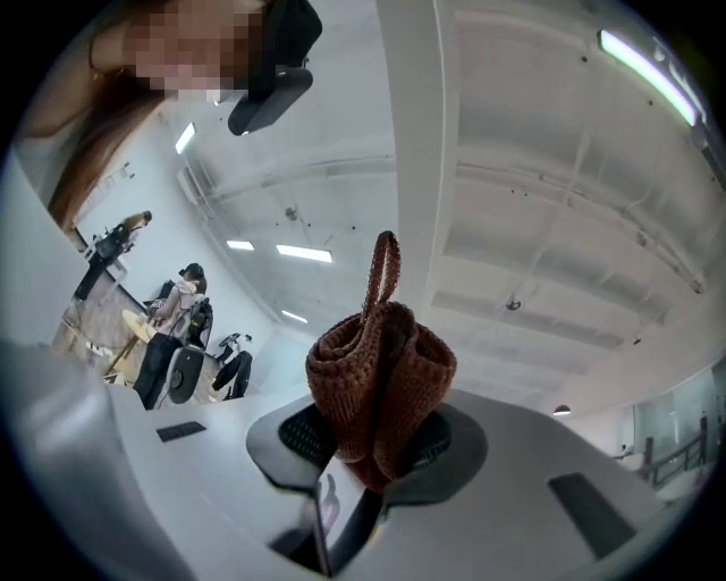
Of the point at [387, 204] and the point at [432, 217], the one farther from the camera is the point at [387, 204].
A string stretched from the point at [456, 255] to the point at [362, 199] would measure 1.80 meters.
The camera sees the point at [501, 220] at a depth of 1.84 meters.
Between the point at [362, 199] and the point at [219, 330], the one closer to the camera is the point at [362, 199].
